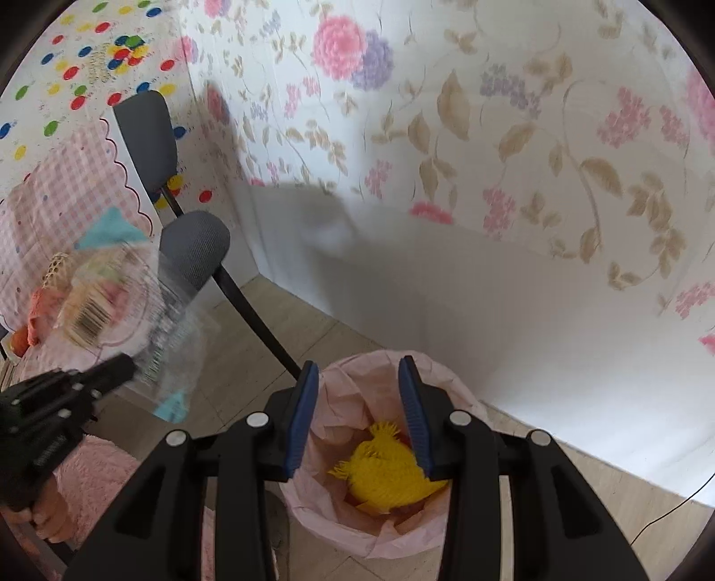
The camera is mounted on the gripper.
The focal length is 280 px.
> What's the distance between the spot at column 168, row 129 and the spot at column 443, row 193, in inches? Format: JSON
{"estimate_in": 22.9}
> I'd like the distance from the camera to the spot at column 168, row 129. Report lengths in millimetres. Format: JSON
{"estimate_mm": 408}
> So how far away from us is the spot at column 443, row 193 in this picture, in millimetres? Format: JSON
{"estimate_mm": 337}
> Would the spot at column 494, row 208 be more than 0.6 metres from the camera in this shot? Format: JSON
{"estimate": false}
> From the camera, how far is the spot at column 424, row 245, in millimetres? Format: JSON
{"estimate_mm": 419}
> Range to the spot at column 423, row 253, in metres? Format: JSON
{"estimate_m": 0.430}
